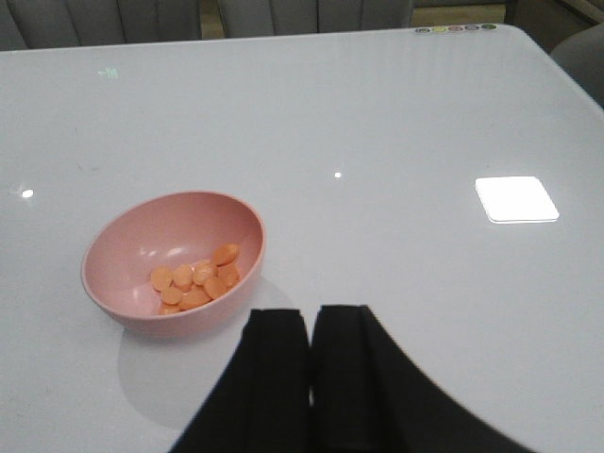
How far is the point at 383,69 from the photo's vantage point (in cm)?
70.4

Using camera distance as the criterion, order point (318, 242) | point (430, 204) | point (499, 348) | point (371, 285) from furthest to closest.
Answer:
point (430, 204)
point (318, 242)
point (371, 285)
point (499, 348)

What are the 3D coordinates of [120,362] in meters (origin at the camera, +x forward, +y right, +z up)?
(0.343, -0.131, -0.108)

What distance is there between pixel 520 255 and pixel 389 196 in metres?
0.132

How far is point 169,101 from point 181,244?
12.81 inches

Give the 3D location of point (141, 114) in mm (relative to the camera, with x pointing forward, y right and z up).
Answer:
(636, -215, 138)

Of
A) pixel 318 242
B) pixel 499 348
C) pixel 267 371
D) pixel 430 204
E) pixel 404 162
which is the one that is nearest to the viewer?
pixel 267 371

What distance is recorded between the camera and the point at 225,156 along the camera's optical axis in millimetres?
547

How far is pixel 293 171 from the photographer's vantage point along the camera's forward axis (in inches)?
20.32

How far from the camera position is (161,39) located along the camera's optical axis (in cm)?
125.7

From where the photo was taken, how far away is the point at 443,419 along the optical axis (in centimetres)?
7.1

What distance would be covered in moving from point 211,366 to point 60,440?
104 mm

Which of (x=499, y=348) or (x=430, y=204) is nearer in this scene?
(x=499, y=348)

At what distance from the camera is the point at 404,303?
370 mm

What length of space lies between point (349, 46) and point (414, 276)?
512 millimetres

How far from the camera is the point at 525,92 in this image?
624mm

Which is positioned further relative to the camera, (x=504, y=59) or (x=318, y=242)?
(x=504, y=59)

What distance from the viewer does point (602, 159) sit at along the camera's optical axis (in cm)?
50.4

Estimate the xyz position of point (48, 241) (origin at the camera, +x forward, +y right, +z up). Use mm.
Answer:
(449, -240, -24)

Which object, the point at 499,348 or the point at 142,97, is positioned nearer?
the point at 499,348

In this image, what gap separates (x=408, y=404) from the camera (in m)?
0.075

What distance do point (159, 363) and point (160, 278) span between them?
0.239 feet

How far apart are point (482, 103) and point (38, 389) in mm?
572
